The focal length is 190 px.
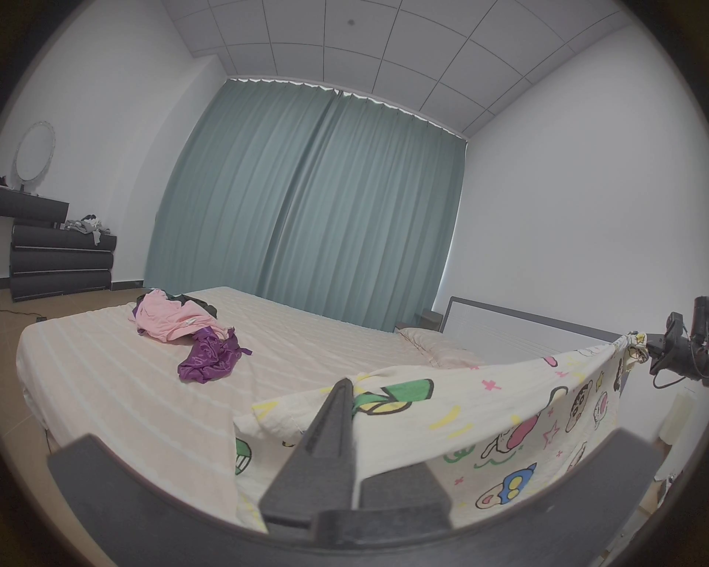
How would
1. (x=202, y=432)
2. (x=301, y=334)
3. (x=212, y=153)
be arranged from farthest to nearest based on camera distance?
1. (x=212, y=153)
2. (x=301, y=334)
3. (x=202, y=432)

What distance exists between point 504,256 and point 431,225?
899 mm

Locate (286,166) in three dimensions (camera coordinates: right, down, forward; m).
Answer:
(-0.675, -1.172, 1.680)

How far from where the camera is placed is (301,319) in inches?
49.68

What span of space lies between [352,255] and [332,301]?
0.479m

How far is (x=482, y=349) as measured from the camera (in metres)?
1.119

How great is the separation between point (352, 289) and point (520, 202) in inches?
63.19

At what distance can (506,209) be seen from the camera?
1.204 metres

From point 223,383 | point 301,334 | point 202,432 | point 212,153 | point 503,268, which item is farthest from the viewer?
point 212,153

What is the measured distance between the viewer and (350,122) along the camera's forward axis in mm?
1719

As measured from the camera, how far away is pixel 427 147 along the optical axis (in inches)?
72.31

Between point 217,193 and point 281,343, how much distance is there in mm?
1824

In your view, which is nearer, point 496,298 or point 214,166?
point 496,298

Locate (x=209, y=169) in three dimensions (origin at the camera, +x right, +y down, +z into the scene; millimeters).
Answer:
(-1563, -1235, 1578)

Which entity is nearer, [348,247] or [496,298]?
[496,298]

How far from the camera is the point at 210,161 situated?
1566 mm

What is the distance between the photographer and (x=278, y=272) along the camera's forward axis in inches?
68.77

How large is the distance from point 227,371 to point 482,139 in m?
2.862

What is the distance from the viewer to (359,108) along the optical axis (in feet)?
5.642

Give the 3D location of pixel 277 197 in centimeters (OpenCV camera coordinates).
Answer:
(-73.6, -84.0, 170.0)

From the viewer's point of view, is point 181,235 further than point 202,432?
Yes

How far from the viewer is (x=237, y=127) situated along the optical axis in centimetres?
156.6

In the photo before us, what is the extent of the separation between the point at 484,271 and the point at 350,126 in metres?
1.981
